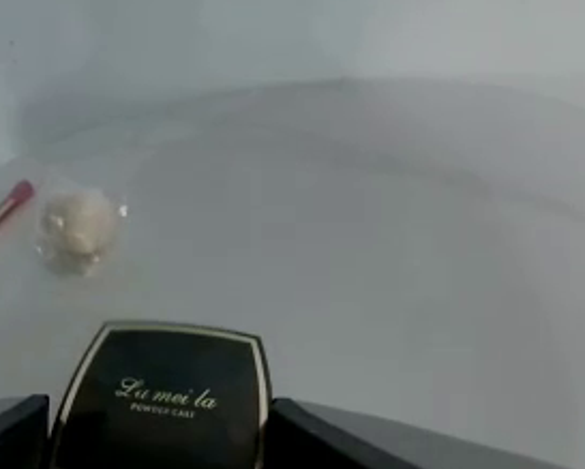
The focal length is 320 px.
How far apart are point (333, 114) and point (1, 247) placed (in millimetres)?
379

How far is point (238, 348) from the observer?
11.6 centimetres

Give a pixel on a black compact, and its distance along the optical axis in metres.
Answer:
[166,414], 0.090 metres

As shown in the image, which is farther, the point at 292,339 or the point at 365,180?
the point at 365,180

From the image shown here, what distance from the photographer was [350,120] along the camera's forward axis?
1.214 feet

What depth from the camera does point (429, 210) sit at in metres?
0.27

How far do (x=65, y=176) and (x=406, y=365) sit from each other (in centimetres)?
35.0

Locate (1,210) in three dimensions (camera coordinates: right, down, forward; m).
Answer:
(-0.291, -0.029, 0.241)

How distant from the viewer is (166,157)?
31.3 cm

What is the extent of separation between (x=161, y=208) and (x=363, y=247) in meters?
0.16

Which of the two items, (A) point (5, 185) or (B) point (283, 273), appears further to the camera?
(A) point (5, 185)

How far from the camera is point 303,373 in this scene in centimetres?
17.5

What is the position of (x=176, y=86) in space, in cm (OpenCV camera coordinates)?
(-14.7, -20.8, 41.0)

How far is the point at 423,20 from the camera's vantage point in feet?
1.36

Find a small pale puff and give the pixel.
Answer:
(78, 228)

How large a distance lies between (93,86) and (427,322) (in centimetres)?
47.6

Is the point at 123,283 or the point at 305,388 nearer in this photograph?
the point at 305,388

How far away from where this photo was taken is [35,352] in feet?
0.51

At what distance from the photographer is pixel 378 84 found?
44.4 centimetres
